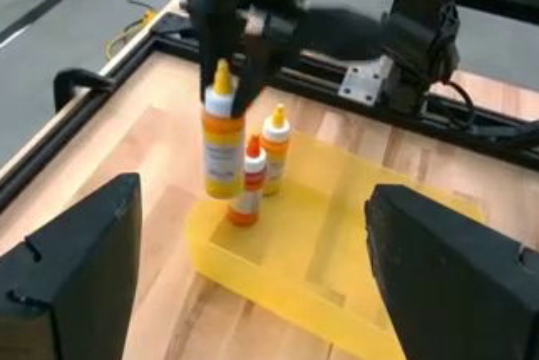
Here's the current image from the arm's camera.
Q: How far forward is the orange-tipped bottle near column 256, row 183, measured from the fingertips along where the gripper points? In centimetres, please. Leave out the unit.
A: 38.7
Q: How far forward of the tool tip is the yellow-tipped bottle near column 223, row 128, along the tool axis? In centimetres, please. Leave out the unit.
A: 29.4
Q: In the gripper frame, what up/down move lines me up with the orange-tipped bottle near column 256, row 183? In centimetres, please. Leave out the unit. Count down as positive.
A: 20.3
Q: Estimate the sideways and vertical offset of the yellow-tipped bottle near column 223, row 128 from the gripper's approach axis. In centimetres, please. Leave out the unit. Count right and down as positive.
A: [-0.1, 10.5]
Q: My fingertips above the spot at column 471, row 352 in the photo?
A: yes
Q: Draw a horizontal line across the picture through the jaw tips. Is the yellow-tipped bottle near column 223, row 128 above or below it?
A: above
